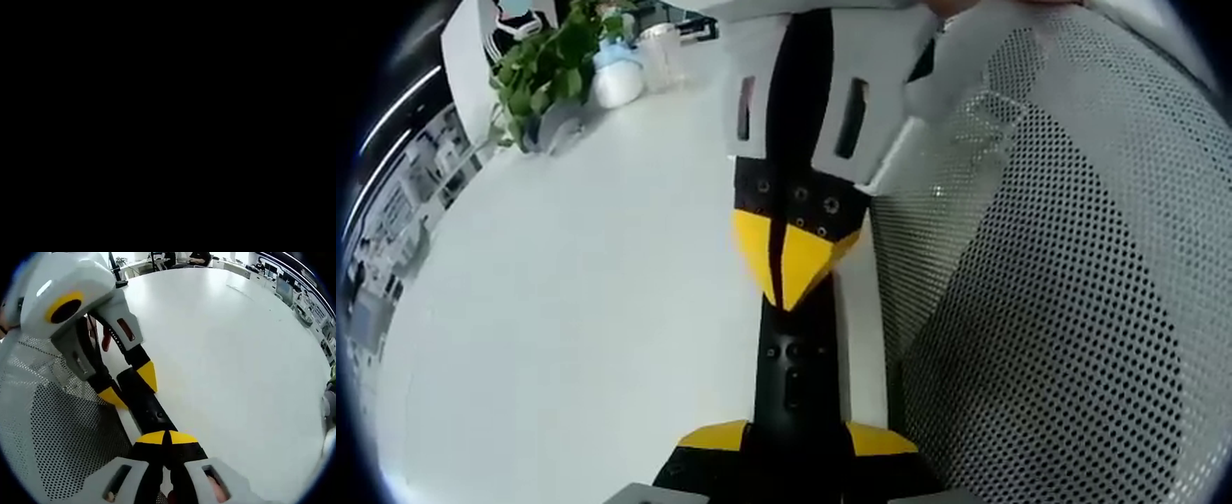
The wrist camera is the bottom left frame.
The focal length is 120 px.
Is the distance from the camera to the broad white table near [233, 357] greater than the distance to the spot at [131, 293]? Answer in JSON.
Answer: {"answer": false}
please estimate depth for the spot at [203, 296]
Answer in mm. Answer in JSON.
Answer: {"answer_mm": 290}
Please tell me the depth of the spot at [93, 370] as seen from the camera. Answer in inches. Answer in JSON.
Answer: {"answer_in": 4.4}
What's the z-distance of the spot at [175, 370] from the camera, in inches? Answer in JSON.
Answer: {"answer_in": 7.0}
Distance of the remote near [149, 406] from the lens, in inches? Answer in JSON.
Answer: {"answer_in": 5.9}
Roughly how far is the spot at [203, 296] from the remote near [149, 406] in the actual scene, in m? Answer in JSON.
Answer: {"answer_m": 0.362}
